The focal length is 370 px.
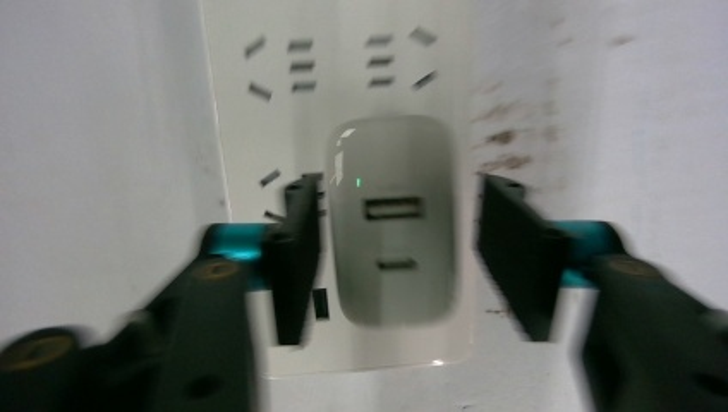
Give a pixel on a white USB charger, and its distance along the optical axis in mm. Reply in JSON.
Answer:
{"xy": [390, 218], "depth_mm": 123}

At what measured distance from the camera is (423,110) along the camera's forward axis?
12.4 cm

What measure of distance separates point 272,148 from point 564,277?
0.305ft

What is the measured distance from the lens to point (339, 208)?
12.3 cm

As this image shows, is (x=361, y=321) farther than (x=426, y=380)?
No

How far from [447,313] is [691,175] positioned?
127 millimetres

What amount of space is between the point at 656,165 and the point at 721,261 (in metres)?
0.06

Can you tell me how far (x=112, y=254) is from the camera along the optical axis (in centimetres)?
16.0

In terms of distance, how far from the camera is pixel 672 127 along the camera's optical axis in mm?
157

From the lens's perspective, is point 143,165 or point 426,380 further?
point 426,380

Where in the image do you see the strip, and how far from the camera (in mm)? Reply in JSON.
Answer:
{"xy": [380, 62], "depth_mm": 120}

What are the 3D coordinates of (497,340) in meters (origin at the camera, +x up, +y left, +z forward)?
(-0.064, -0.063, 0.175)

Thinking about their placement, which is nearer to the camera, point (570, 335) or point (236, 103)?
point (236, 103)

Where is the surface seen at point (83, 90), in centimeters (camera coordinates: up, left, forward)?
(4.5, 10.9, 14.4)

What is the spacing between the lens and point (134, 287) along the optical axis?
0.16m

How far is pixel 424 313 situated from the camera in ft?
0.44

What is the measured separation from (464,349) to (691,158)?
12.9 centimetres

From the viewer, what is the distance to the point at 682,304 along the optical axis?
0.06 metres

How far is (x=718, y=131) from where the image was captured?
0.16 metres
